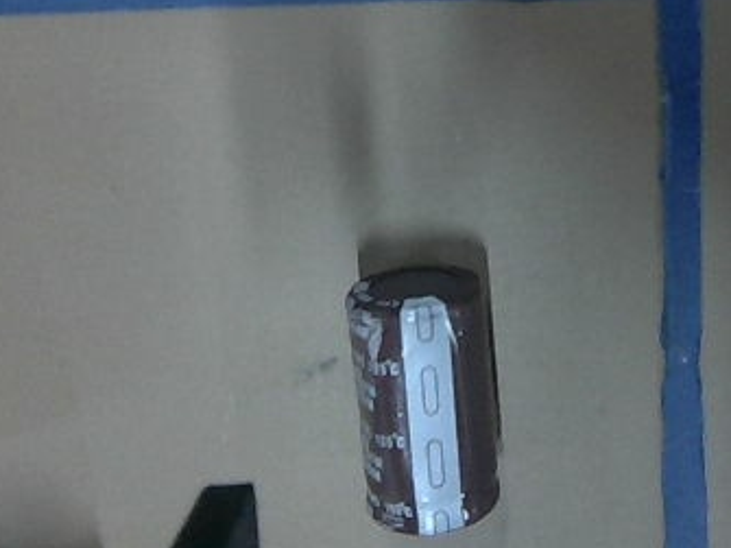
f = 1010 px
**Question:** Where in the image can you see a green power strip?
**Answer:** No green power strip in view

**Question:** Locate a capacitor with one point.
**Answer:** (424, 400)

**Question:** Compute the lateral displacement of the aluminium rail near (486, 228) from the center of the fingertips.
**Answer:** Can't see any aluminium rail

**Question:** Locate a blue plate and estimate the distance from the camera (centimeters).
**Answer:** Blue plate not visible

